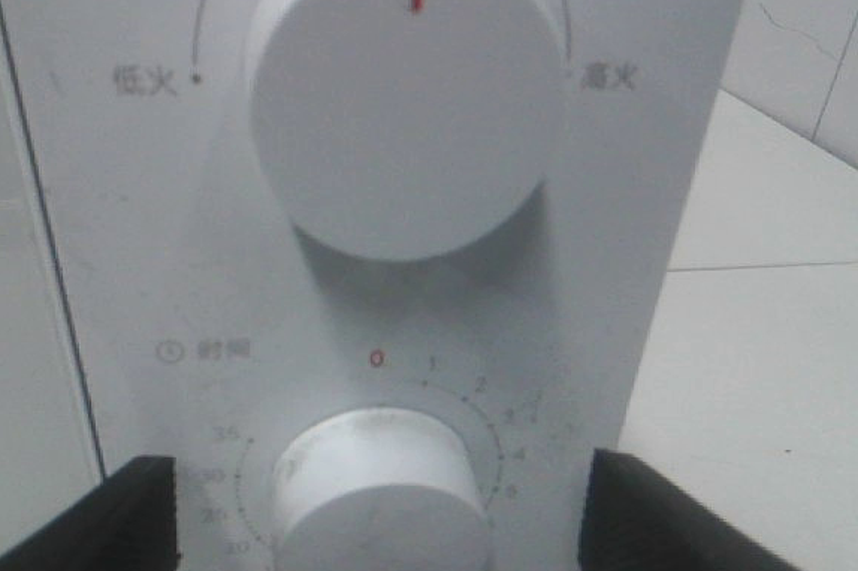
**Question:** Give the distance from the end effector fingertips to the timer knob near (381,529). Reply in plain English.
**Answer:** The timer knob near (381,529) sits 0.6 centimeters from the gripper's fingertips.

